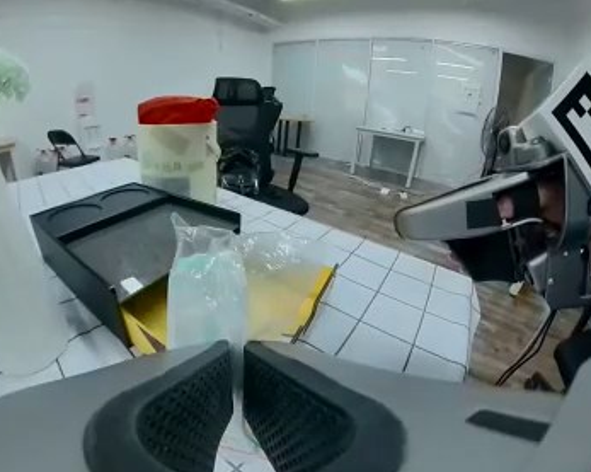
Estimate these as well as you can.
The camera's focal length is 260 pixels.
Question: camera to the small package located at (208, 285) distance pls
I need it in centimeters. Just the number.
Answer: 10.1

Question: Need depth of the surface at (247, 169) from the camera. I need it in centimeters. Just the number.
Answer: 157.8

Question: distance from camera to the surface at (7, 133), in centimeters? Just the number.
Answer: 165.8

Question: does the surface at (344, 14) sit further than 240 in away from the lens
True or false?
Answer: false

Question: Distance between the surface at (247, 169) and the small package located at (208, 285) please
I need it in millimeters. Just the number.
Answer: 1564

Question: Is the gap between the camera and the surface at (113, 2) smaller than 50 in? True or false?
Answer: false

